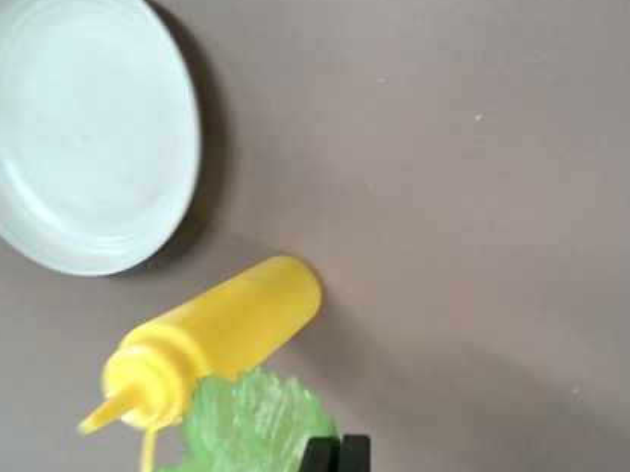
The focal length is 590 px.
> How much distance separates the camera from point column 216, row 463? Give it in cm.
Somewhere near 17.5 centimetres.
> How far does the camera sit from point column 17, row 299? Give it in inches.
19.0 inches, roughly.
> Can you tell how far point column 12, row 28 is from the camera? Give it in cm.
That's 41.7 centimetres.
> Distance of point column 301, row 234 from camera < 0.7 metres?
Yes.
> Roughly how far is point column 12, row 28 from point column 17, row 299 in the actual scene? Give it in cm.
~20.2 centimetres
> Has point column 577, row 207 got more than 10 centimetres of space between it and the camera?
Yes.
